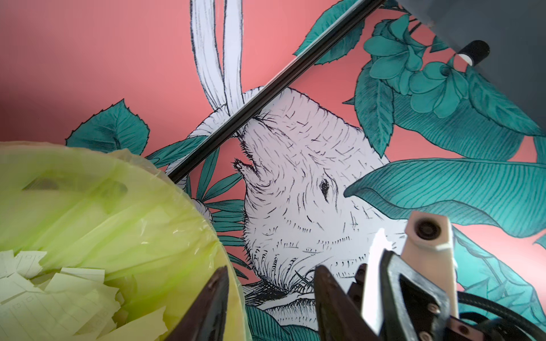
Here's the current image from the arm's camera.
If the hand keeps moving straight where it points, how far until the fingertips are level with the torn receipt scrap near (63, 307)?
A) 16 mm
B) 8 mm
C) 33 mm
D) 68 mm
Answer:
D)
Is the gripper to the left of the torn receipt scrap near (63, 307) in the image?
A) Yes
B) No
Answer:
B)
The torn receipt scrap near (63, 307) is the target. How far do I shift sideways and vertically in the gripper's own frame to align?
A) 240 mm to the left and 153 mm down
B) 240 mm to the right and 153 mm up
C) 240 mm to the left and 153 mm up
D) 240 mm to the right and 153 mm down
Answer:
A)
